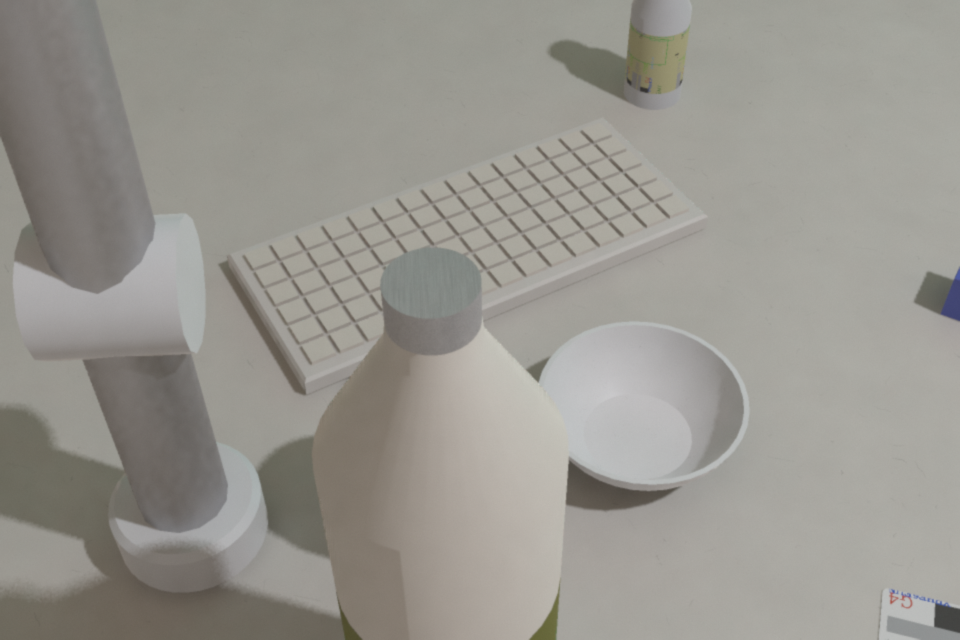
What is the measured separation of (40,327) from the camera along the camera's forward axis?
0.496m

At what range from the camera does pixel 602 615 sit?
0.622 m

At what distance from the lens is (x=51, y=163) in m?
0.445

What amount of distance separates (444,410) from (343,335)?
1.258ft

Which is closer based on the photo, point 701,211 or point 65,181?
point 65,181

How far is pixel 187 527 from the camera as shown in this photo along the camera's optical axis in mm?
618

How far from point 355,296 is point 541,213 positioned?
0.474ft

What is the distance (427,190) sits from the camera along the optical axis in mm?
833

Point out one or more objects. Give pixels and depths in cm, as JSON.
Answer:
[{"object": "bowl", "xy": [646, 404], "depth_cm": 71.5}]

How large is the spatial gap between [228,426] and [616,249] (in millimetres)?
278

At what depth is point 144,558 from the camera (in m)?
0.613

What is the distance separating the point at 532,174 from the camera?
0.847 metres

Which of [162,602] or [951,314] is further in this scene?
[951,314]

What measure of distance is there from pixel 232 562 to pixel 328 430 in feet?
0.857

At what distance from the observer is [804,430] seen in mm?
705

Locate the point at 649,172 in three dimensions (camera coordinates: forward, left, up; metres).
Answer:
(0.844, -0.120, 0.104)

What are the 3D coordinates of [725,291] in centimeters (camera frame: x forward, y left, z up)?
(78.5, -16.2, 1.9)

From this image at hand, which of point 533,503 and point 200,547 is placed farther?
point 200,547
